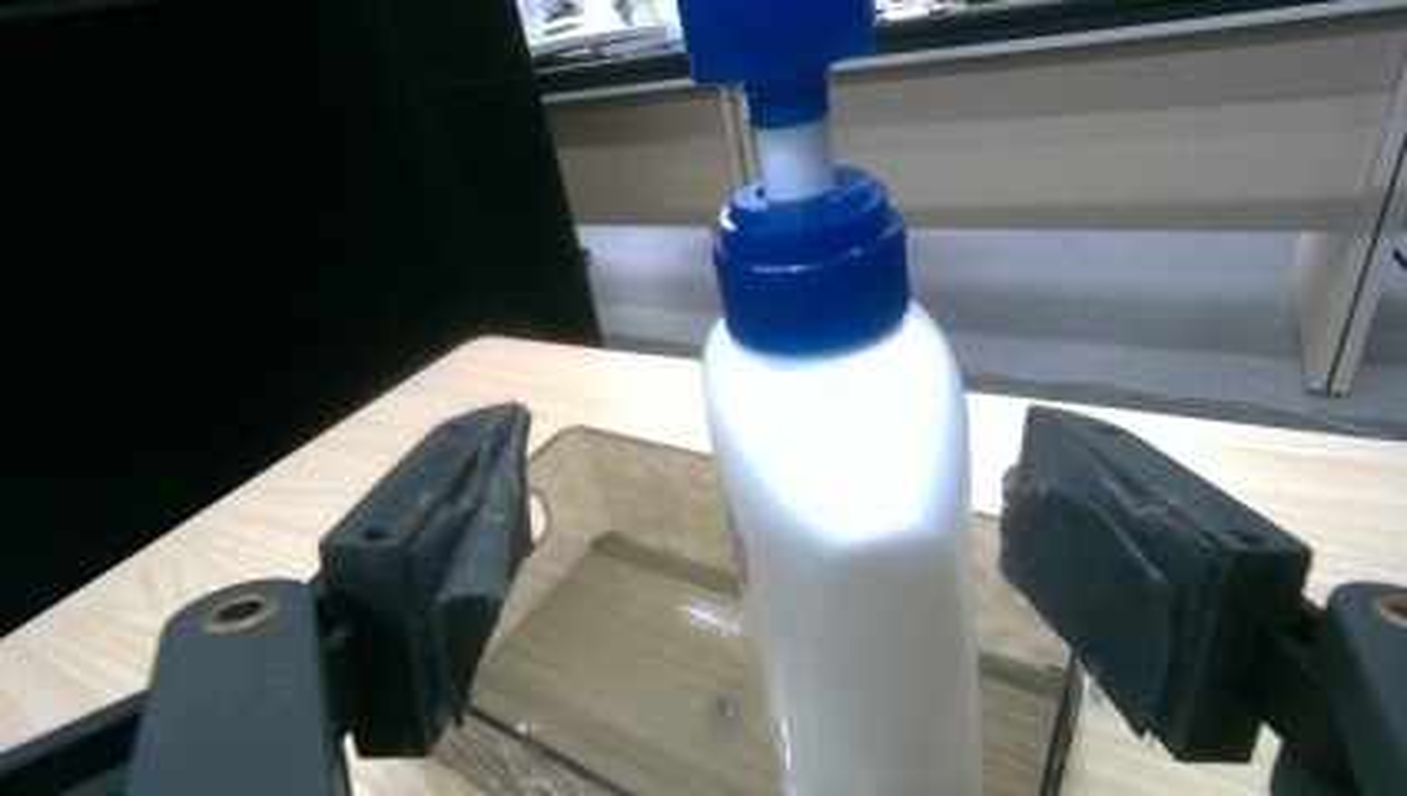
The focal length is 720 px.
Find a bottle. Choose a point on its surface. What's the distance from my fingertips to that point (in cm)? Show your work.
Where the fingertips would meet: pixel (759, 439), depth ≈ 11.2 cm
Bottle: pixel (834, 383), depth ≈ 12.6 cm
Forward = object depth - fingertip depth = 12.6 - 11.2 = 1.4 cm
Right of the fingertips ≈ 1.4 cm
Down from the fingertips ≈ -0.9 cm
Straight-line distance = √(forward² + right² + down²) = √(1.4² + 1.4² + (-0.9)²) = 2.2 cm
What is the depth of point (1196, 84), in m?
1.147
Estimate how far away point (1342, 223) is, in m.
1.154
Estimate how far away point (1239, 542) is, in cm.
6.7
